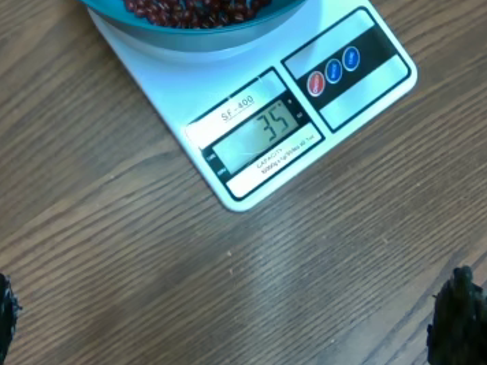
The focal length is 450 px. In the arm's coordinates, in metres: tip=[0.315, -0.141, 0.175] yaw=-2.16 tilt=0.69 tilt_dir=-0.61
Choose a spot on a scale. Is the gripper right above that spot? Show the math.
Scale: pixel (261, 104)
Going straight down, the gripper lands at: (224, 265)
Gap right in the picture ≈ 0.021 m
Gap up in the picture ≈ 0.096 m
Picture right, in the arm's axes = (cos(yaw), sin(yaw)) = (cos(-2.16), sin(-2.16)) = (-0.556, -0.831)
Picture up, in the arm's axes = (-sin(yaw), cos(yaw)) = (0.831, -0.556)
Move = gap right × picture right + gap up × picture up = 0.021 × (-0.556, -0.831) + 0.096 × (0.831, -0.556) = (0.068, -0.071) m
Goal = tip + move = (0.315, -0.141) + (0.068, -0.071) = (0.383, -0.212) m
Distance to move = √(0.068² + (-0.071)²) = 0.098 m
Lined up (within 0.02 m)? 0.098 ≥ 0.02, so no
